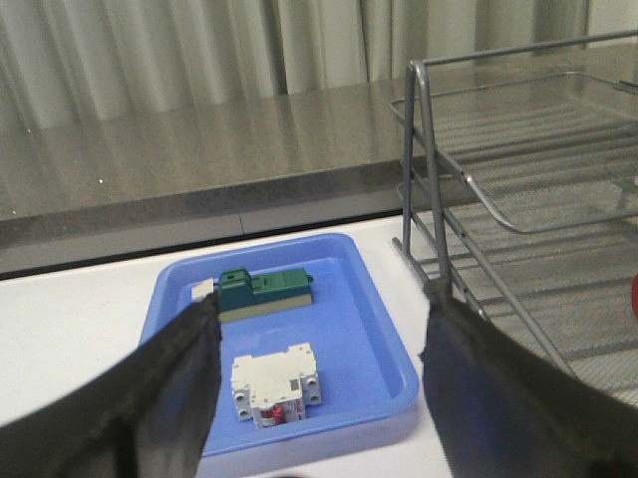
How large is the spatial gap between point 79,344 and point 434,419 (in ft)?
1.876

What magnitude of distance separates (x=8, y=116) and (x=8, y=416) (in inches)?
38.89

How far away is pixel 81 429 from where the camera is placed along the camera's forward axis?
6.4 centimetres

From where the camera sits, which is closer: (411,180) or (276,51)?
(411,180)

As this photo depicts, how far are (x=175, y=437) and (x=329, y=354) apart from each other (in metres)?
0.428

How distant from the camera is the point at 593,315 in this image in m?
0.487

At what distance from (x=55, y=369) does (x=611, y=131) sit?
0.660 meters

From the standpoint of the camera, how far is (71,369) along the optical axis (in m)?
0.540

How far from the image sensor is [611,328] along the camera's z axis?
1.542 feet

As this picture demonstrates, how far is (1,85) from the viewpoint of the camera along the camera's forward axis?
1192mm

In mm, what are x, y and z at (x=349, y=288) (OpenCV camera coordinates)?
(37, 88, 602)

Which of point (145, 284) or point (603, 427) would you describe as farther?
point (145, 284)

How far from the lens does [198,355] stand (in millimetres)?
99

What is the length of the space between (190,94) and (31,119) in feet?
1.323

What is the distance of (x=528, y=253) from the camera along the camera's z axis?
592 millimetres

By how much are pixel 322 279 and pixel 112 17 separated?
92.1cm

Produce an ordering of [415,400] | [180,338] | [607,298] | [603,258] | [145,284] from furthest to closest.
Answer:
1. [145,284]
2. [603,258]
3. [607,298]
4. [415,400]
5. [180,338]

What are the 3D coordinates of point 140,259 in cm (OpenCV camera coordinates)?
(-27.5, 6.5, 75.1)

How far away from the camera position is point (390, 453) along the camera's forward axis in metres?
0.394

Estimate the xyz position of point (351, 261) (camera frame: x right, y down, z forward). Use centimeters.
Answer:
(4.0, 5.6, 61.2)

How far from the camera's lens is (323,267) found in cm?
65.7

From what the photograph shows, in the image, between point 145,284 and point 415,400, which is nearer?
point 415,400

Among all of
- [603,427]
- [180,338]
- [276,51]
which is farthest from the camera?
[276,51]
